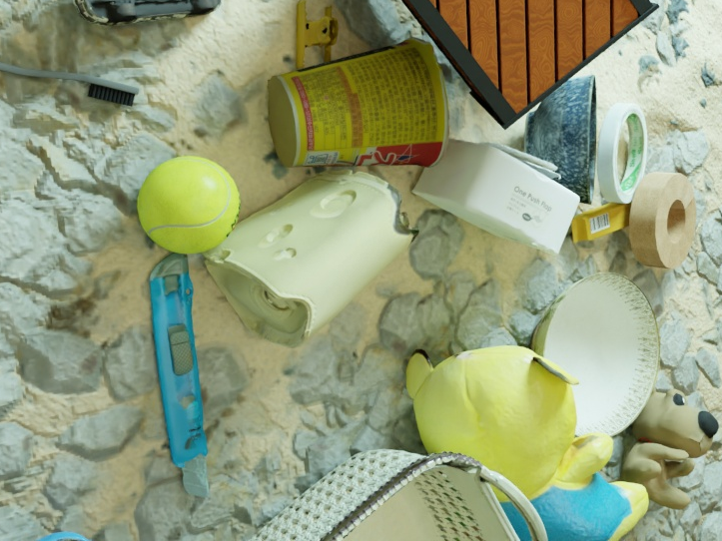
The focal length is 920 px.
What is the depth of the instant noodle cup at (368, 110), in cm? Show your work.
Opposite edges: (267, 102), (446, 102)
Real size ~ 13.3 cm
Apparent size = 446 - 267 = 179 px
Distance from the camera = focal length * real size / apparent size = 920 * 13.3 / 179 = 68.4 cm
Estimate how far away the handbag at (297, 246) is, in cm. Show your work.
Opposite edges: (232, 309), (393, 187)
Real size ~ 14.1 cm
Apparent size = sqrt((393 - 232)**2 + (309 - 187)**2) = 202 px
Distance from the camera = focal length * real size / apparent size = 920 * 14.1 / 202 = 64.2 cm
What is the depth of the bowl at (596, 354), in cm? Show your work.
Opposite edges: (596, 273), (596, 432)
Real size ~ 14.4 cm
Apparent size = 432 - 273 = 159 px
Distance from the camera = focal length * real size / apparent size = 920 * 14.4 / 159 = 83.3 cm
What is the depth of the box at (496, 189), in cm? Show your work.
Opposite edges: (424, 169), (569, 231)
Real size ~ 12.9 cm
Apparent size = sqrt((569 - 424)**2 + (231 - 169)**2) = 158 px
Distance from the camera = focal length * real size / apparent size = 920 * 12.9 / 158 = 75.1 cm
